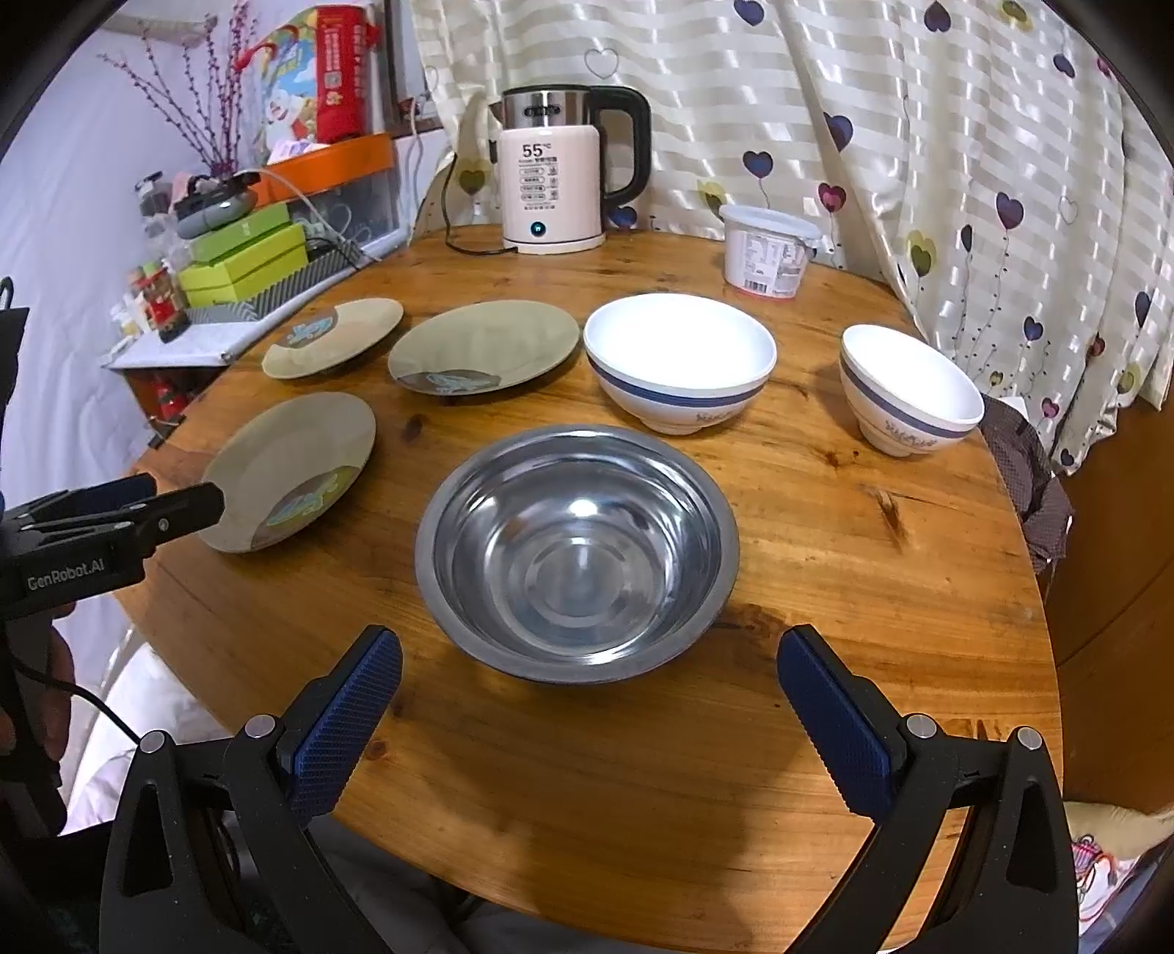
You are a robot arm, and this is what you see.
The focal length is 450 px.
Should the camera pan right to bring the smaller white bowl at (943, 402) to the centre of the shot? yes
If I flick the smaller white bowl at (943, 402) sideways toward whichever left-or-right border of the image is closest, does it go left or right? right
